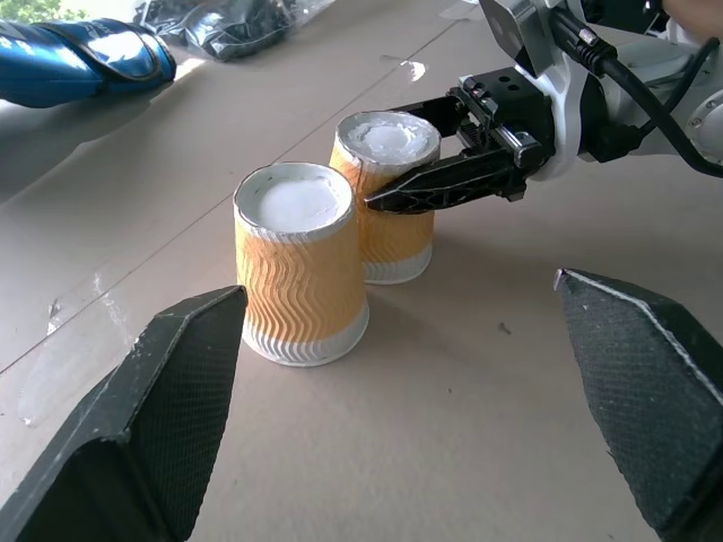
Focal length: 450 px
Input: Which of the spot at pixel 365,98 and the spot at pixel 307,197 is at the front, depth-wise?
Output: the spot at pixel 307,197
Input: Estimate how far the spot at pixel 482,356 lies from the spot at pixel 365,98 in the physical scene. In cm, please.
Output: approx. 29.4 centimeters
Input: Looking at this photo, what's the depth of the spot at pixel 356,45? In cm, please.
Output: approx. 51.1 centimeters
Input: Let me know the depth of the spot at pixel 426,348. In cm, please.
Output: approx. 24.1 centimeters
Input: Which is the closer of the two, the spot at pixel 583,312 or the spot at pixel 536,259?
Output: the spot at pixel 583,312
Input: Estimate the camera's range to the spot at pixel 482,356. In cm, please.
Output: approx. 23.8 centimeters
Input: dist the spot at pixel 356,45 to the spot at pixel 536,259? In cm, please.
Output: approx. 36.1 centimeters
